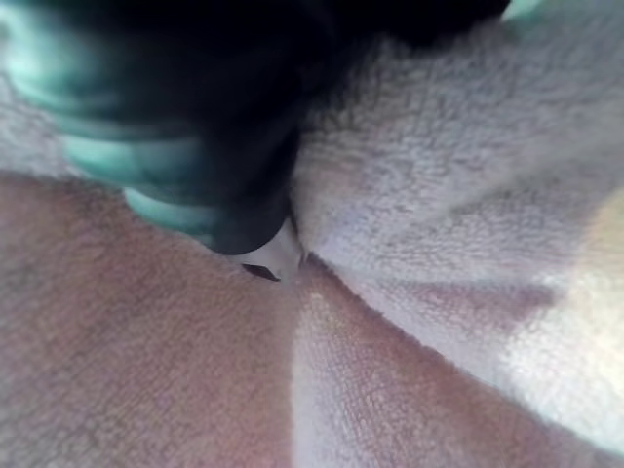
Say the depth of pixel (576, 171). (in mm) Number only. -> 66
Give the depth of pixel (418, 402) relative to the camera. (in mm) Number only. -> 80
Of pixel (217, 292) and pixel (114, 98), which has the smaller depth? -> pixel (114, 98)
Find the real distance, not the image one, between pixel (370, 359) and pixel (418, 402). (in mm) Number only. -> 16
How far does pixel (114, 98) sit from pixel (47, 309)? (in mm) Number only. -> 63
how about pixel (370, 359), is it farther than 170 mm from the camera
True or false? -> False.
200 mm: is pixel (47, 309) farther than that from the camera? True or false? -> False.
